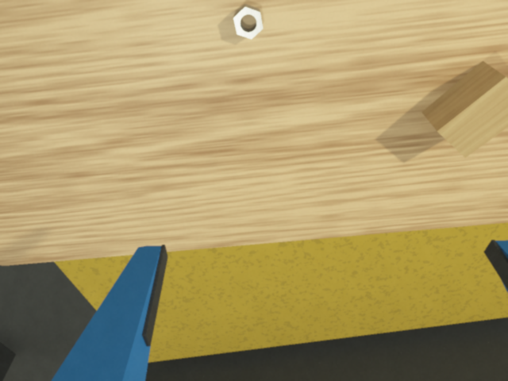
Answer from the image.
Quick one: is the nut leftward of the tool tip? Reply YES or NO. YES
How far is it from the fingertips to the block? 234 millimetres
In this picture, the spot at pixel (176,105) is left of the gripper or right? left
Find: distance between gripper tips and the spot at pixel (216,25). 216 millimetres
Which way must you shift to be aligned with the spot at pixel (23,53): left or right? left
